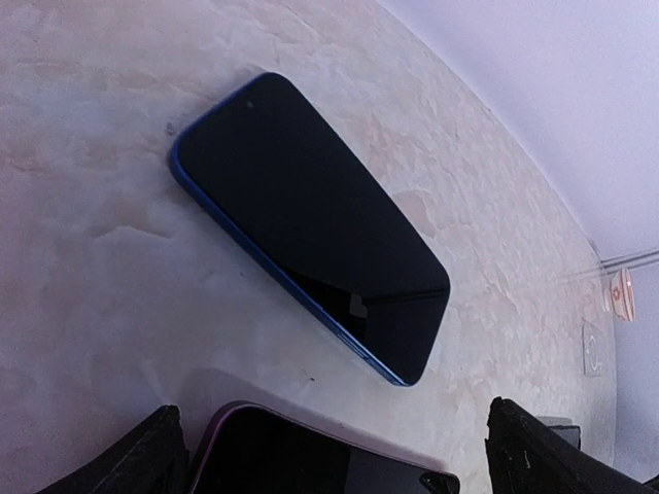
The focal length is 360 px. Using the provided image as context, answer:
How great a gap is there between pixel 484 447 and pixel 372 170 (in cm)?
18.8

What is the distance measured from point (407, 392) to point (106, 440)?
13.2 centimetres

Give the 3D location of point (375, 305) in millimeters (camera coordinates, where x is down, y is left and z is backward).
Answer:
(25, -19, -153)

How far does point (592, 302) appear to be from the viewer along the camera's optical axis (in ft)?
1.634

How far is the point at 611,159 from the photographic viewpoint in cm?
42.3

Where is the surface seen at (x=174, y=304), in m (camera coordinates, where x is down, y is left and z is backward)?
(0.018, 0.050, -0.108)

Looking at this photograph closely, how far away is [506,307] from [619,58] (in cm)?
31.7

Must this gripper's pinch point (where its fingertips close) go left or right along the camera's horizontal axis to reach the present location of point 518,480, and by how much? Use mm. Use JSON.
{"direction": "right", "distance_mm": 49}

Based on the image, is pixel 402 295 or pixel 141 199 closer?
pixel 141 199

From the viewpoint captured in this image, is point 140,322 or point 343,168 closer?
point 140,322

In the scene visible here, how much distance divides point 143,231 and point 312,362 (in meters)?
0.078

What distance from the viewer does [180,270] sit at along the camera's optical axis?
11.2 cm

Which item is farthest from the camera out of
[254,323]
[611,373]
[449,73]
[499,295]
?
[611,373]

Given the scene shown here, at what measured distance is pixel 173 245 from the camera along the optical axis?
0.369 ft

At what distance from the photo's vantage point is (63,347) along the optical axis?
0.269 feet

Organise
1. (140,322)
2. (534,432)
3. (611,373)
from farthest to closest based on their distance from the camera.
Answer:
(611,373) > (140,322) > (534,432)

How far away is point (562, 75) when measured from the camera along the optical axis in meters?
0.322

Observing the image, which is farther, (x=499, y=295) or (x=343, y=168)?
(x=499, y=295)

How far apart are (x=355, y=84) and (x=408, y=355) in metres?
0.153

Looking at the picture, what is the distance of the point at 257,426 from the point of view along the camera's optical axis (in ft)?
0.356

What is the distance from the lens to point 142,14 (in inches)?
4.74

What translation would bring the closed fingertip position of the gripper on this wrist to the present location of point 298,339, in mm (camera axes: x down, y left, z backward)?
(-16, 14, -40)

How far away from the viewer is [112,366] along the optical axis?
90mm

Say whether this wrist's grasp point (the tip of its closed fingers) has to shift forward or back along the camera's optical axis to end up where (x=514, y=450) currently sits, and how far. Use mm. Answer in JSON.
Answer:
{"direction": "back", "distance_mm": 18}

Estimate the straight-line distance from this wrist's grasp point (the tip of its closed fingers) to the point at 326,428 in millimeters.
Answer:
43

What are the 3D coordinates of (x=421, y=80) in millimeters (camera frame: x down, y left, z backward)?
(-131, -71, -260)

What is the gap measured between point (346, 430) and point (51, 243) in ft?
0.420
